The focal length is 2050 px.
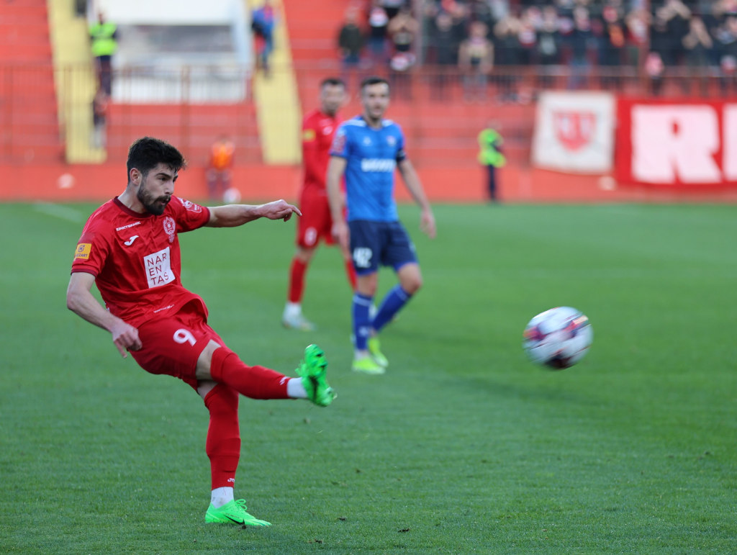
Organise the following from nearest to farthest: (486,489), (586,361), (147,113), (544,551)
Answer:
(544,551)
(486,489)
(586,361)
(147,113)

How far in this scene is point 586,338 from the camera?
36.8ft

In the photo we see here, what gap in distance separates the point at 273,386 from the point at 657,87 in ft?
163

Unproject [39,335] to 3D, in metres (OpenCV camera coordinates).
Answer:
(-2.90, 0.51, 18.06)

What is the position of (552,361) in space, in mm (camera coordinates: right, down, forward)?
(986, 448, 10984)

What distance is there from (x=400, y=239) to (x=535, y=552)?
765 centimetres

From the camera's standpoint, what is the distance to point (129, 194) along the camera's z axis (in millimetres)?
8867

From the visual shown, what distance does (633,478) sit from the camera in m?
10.3

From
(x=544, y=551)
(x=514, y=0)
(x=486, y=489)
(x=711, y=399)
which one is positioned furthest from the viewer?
(x=514, y=0)

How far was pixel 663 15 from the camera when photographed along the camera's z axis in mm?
59437

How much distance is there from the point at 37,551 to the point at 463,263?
21.2m

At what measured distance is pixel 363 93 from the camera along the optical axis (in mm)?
15305

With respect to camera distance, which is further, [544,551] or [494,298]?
[494,298]

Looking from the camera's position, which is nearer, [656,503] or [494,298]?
[656,503]

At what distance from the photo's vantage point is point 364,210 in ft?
51.1

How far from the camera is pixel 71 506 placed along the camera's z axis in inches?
367

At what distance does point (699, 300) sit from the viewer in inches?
887

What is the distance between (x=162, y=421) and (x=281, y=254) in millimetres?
18439

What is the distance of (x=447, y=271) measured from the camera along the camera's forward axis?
89.9 ft

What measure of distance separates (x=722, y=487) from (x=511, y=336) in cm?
850

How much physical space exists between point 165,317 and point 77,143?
140 feet

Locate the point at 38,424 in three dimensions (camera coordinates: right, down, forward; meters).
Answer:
(-1.97, 0.88, 12.26)

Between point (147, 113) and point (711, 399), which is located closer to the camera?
point (711, 399)
